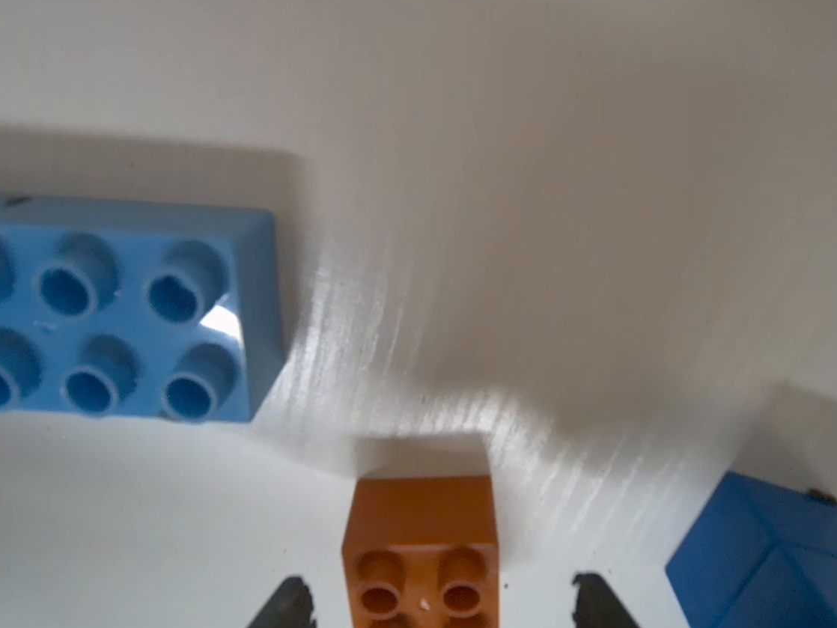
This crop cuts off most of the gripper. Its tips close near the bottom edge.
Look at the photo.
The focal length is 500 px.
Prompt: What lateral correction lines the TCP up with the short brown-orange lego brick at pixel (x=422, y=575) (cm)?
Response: left by 0.2 centimetres

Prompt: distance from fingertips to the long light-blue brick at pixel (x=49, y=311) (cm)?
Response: around 8.3 centimetres

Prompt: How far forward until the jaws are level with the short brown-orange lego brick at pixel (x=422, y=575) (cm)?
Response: around 0.9 centimetres

